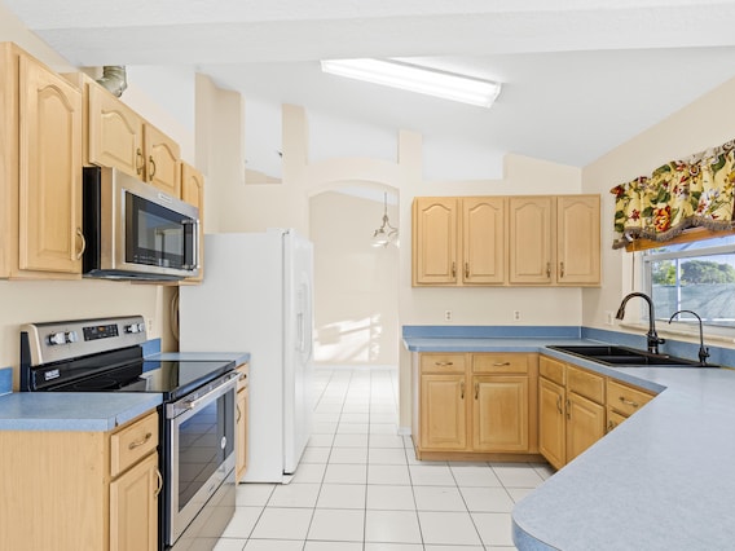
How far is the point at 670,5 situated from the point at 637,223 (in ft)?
5.19

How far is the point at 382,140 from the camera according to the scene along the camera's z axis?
14.5 ft

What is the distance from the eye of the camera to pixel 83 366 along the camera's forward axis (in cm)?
210

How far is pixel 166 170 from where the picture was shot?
252cm

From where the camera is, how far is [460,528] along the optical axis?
98.7 inches

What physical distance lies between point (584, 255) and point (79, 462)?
3563 mm

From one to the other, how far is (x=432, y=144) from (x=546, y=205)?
3.78 feet

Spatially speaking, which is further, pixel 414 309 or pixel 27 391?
pixel 414 309

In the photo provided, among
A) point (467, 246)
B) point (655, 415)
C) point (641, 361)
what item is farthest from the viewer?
point (467, 246)

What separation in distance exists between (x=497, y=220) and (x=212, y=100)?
2689 mm

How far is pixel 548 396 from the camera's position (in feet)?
10.7

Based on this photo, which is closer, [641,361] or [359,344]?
[641,361]

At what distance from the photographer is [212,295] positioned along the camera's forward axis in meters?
3.09

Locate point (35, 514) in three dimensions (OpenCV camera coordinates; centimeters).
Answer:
(-108, 78, 146)

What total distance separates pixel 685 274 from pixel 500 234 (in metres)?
1.25

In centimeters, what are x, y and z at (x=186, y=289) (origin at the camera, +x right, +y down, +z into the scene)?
(-123, 9, 308)

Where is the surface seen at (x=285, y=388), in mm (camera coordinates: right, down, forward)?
(-553, 758, 3074)

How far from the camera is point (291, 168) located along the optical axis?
164 inches

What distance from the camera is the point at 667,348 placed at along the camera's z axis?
2920 mm

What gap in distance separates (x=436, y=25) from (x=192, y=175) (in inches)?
68.1

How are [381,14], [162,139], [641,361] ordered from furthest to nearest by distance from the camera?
1. [641,361]
2. [162,139]
3. [381,14]

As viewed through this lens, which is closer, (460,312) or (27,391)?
(27,391)

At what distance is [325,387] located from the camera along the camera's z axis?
19.8ft
